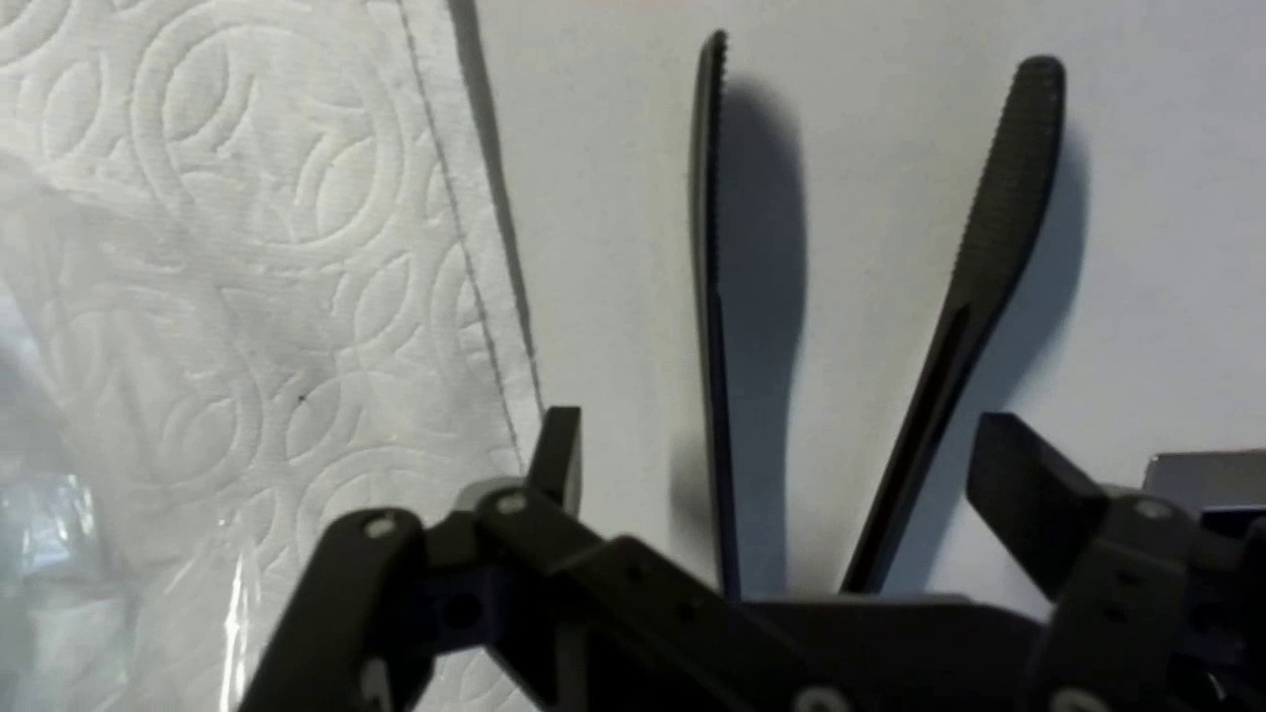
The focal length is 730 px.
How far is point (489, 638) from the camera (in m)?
0.116
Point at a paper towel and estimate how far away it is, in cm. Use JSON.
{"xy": [261, 288], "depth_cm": 17.5}
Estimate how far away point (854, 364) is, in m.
0.191
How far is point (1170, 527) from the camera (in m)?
0.111
